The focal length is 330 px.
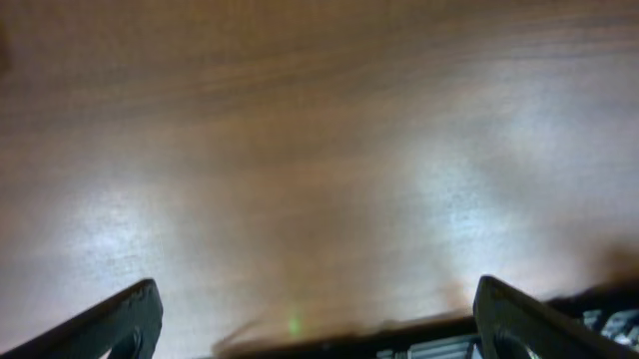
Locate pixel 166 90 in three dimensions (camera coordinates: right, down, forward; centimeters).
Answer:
(-10.7, -6.3, 22.3)

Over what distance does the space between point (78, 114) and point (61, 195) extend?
0.075 m

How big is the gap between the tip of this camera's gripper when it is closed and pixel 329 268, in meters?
0.250

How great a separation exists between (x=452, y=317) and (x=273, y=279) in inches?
9.69

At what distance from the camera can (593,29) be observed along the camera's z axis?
0.787 ft

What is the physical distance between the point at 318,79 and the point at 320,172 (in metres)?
0.077

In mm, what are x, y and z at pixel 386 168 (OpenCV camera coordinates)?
(57, -11, 281)

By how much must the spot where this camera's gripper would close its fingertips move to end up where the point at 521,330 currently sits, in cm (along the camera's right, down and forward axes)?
(4.7, 0.1, -2.1)

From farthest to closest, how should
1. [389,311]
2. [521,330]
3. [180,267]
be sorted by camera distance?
[389,311]
[180,267]
[521,330]

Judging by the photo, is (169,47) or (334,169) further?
(334,169)

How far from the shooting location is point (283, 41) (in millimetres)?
217

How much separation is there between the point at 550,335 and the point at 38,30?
0.283 m

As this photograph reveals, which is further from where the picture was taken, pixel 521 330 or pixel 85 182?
pixel 85 182

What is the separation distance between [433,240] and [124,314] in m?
0.308

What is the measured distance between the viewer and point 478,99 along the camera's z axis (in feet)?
0.846

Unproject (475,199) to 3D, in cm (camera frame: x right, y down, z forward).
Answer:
(15.0, 1.9, 31.4)

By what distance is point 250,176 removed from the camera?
26.8cm

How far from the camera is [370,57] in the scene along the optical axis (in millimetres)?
230

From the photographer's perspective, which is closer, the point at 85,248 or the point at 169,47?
the point at 169,47

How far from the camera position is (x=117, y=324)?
7.5 cm

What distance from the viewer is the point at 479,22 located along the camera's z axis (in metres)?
0.227

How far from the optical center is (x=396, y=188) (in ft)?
0.966

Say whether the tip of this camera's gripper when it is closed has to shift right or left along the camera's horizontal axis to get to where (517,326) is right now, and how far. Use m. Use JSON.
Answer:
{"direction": "right", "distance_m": 0.047}

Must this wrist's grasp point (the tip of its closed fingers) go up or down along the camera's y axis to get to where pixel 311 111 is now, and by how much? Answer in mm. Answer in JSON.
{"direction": "up", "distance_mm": 86}

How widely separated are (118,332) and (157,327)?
19 millimetres

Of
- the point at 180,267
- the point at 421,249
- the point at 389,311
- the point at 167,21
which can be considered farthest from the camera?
the point at 389,311

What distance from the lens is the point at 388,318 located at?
399 mm
